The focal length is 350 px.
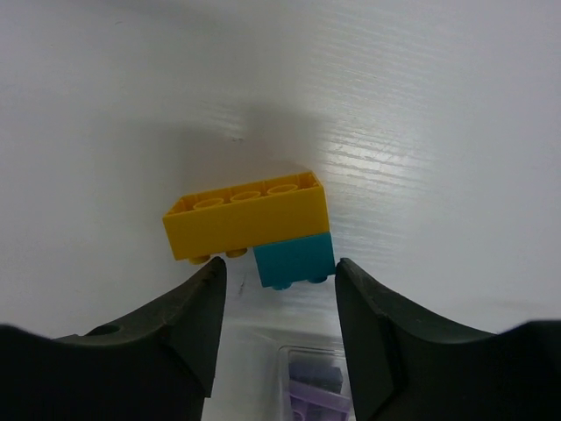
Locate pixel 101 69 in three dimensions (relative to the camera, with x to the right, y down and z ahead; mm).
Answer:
(-76, -59, 142)

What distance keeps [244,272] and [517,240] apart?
5.60 inches

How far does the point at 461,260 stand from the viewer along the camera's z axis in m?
0.179

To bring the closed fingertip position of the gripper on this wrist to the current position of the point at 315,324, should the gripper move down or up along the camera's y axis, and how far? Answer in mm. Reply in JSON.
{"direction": "down", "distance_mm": 36}

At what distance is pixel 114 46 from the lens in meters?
0.139

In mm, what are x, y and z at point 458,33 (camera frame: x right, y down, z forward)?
(74, -76, 146)

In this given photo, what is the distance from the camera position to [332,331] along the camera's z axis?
18.7cm

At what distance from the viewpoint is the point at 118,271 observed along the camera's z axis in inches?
6.67

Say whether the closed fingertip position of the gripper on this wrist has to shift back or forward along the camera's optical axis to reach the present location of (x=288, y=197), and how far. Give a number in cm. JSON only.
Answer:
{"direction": "back", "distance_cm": 2.1}

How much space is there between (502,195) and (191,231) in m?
0.149

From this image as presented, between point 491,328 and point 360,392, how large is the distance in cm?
13.5

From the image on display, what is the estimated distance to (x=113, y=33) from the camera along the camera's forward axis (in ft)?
0.453

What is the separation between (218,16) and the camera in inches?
5.45

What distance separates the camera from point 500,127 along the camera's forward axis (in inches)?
6.25

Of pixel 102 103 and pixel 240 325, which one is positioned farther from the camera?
pixel 240 325

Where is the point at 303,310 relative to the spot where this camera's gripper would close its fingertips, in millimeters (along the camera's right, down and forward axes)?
(12, 28, 33)

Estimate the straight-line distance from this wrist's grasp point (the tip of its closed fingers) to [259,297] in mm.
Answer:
38

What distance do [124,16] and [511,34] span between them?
162 mm

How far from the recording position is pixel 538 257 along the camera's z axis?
18.1 centimetres

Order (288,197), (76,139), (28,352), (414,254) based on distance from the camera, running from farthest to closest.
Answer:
(414,254), (76,139), (288,197), (28,352)

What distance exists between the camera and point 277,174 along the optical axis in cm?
15.9

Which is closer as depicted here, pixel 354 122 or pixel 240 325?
pixel 354 122

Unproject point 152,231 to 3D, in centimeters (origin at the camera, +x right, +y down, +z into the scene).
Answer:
(-6.3, 0.9, 16.4)

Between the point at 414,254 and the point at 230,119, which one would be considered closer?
the point at 230,119

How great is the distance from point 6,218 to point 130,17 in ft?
0.352

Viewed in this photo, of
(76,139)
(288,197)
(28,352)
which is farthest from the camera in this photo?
(76,139)

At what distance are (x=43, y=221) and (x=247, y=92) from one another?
0.112 m
